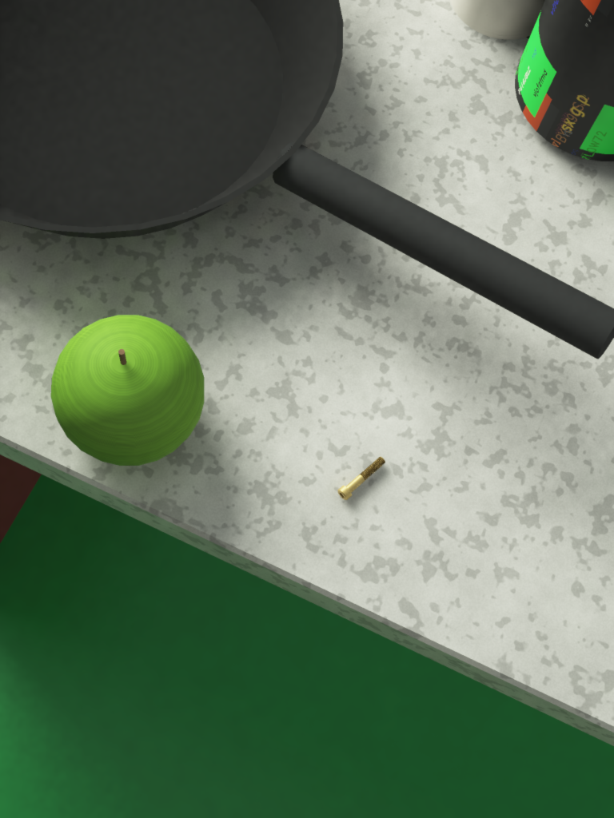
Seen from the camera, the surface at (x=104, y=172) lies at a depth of 19.7 inches.
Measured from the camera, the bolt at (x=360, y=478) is 17.9 inches away.
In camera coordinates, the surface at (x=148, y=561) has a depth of 51.1 inches.
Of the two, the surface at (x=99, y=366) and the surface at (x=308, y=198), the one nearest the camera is the surface at (x=99, y=366).
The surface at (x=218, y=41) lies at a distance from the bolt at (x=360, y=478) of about 10.0 inches.
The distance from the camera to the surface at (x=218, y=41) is 21.1 inches.
